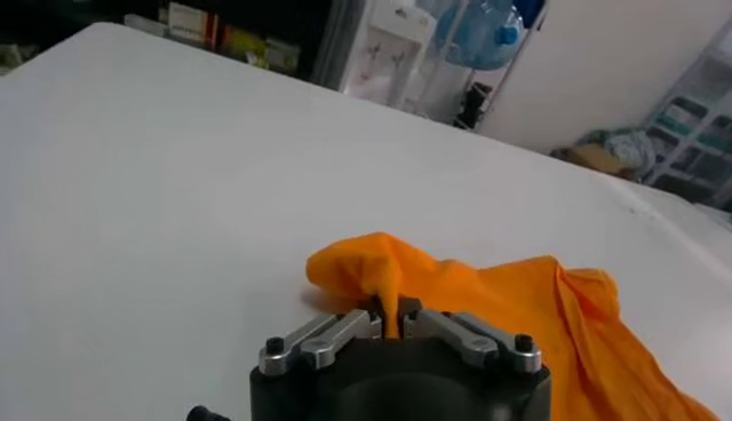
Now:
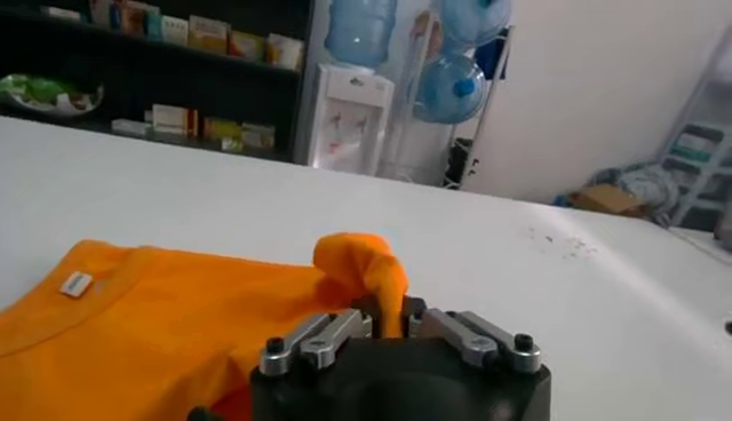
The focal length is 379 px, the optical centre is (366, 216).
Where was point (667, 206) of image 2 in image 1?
[643, 171]
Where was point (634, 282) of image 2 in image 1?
[699, 254]
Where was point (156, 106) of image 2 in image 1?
[172, 5]
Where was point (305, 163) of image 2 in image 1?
[336, 89]
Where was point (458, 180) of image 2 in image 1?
[471, 124]
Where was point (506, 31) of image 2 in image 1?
out of view
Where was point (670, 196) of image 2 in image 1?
[648, 162]
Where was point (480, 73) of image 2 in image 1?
[520, 21]
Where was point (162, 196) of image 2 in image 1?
[357, 148]
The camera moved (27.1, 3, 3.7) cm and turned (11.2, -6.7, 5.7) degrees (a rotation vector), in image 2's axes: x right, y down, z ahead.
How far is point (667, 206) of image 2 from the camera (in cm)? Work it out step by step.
In image 1: (643, 171)
Lens distortion: small
Without the rotation = (643, 171) rotated by (-11.2, 6.7, -5.7) degrees = (711, 213)
Disparity in x = 711 - 667 = 44 px
Pixels from centre = 711 - 366 = 345 px
Depth = (focal length * move right - pixels from centre * move ahead) / disparity = (379 * 27.1 - 345 * 3.7) / 44 = (10270.9 - 1276.5) / 44 = 8994.4 / 44 = 204.4 cm
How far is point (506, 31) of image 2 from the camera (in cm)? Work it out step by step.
In image 1: out of view, so can't triangulate
Depth by eye ~ 146.4 cm
